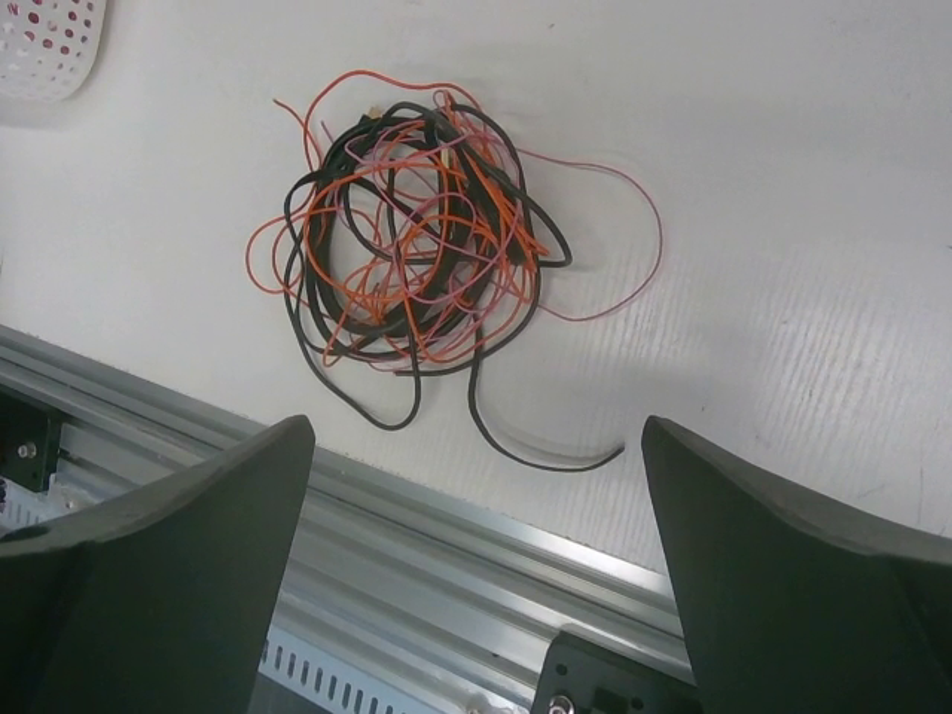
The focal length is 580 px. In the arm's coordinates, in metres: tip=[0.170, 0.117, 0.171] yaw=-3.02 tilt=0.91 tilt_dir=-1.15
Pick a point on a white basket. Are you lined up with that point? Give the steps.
White basket: at (48, 36)
Going straight down, the gripper lands at: (588, 389)
Error right in the picture ≈ -0.342 m
Error up in the picture ≈ 0.224 m
Picture right, in the arm's axes = (cos(yaw), sin(yaw)) = (cos(-3.02), sin(-3.02)) = (-0.993, -0.121)
Picture up, in the arm's axes = (-sin(yaw), cos(yaw)) = (0.121, -0.993)
Move = error right × picture right + error up × picture up = -0.342 × (-0.993, -0.121) + 0.224 × (0.121, -0.993) = (0.367, -0.181) m
Goal = tip + move = (0.170, 0.117) + (0.367, -0.181) = (0.537, -0.064) m
Length of the move = √(0.367² + (-0.181)²) = 0.409 m
Lined up (within 0.02 m)? 0.409 ≥ 0.02, so no
